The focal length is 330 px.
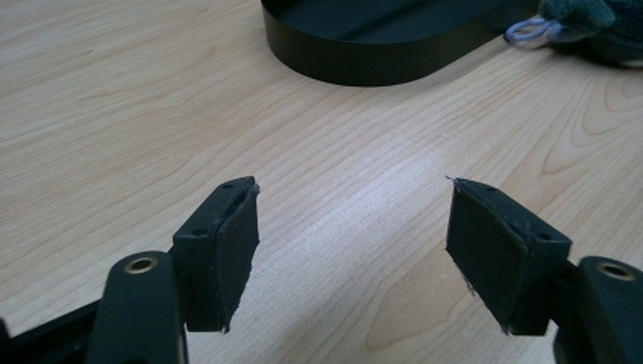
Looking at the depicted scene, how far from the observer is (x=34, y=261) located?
146 mm

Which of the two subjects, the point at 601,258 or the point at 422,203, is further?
the point at 422,203

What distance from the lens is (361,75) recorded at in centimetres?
21.0

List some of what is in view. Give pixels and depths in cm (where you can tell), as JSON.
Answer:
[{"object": "tray wall", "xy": [364, 64], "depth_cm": 20.4}, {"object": "plush", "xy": [599, 29], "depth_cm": 20.9}, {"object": "lilac ring", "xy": [531, 28]}]

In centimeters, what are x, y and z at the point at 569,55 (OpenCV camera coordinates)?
(17.8, -9.1, 23.5)

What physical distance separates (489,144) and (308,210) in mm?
108

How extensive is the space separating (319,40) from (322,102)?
3.7 cm

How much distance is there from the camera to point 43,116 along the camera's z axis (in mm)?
206

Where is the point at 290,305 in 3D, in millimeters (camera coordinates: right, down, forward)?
(-13, 50, 132)

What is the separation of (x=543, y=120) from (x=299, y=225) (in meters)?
0.158

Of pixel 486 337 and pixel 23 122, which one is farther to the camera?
pixel 23 122

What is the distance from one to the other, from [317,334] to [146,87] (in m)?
0.196

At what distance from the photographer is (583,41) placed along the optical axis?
243 mm

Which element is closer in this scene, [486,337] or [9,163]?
[486,337]

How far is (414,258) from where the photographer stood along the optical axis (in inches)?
5.64

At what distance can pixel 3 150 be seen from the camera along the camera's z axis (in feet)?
0.617

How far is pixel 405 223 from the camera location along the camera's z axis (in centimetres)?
15.4

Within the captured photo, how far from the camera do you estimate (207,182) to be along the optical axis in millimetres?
171
